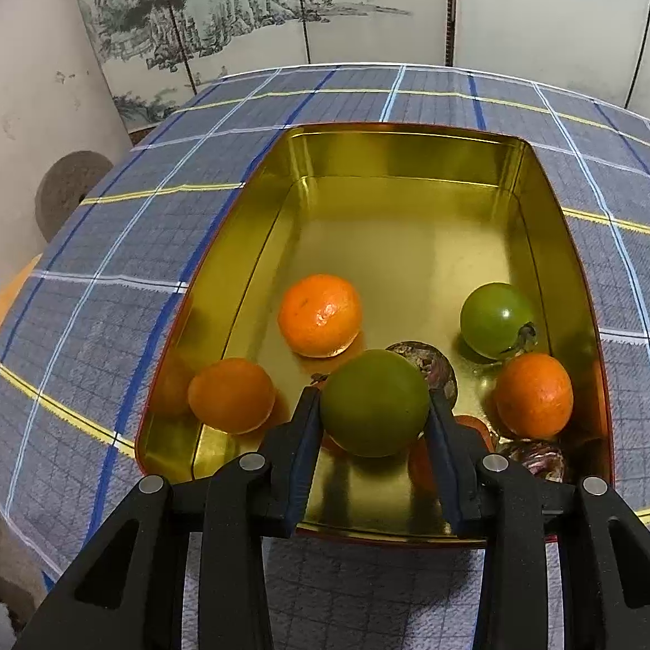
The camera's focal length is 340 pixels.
<question>Suppose a fan blew on the gold tin at [549, 198] from the side that faces away from the centre of the picture. Which way would it get pushed, right or left?</question>
<answer>Left.</answer>
<question>If the robot turns its camera a little to the left, does the gold tin at [549, 198] move toward the middle of the view?</question>
<answer>No.</answer>
